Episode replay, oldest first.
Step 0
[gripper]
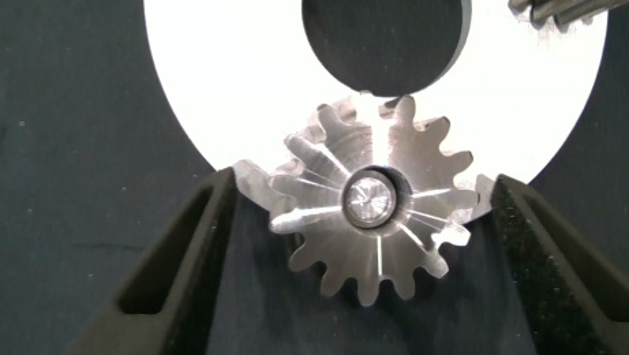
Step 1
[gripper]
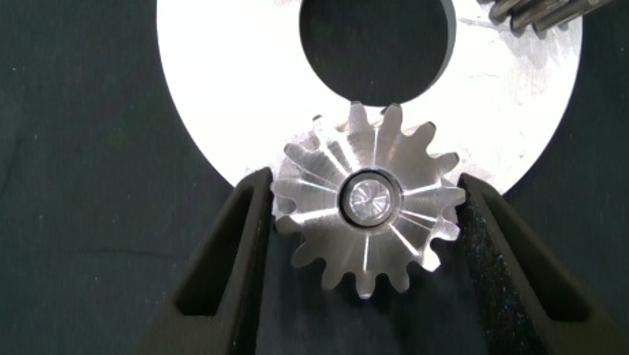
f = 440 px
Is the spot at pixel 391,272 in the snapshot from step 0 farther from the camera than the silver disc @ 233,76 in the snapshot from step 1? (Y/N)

N

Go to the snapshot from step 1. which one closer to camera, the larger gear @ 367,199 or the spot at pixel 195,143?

the larger gear @ 367,199

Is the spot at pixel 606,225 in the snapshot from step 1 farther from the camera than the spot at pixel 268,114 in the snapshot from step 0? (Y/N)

Y

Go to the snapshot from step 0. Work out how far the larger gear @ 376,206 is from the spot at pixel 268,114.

0.043 meters

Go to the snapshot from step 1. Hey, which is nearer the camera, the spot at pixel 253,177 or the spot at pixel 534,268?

the spot at pixel 534,268

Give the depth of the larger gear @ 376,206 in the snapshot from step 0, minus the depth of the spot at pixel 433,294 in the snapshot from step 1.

-0.050 meters

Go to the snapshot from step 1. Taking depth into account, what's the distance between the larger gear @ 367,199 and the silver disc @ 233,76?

0.059 meters

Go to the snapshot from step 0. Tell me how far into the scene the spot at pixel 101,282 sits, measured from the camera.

0.139 meters

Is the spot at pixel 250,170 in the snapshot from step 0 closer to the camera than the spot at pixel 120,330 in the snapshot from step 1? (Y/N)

Y

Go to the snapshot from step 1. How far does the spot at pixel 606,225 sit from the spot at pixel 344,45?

0.118 meters

